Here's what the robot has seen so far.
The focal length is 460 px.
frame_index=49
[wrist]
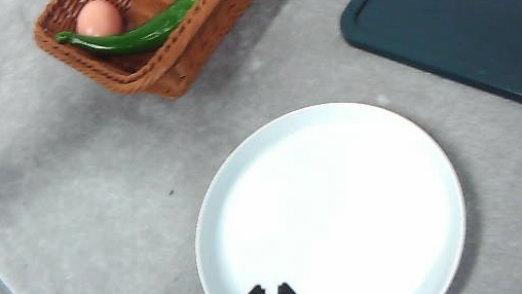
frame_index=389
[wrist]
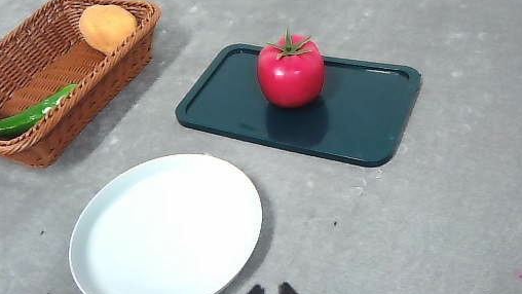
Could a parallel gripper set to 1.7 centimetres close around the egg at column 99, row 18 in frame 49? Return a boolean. False
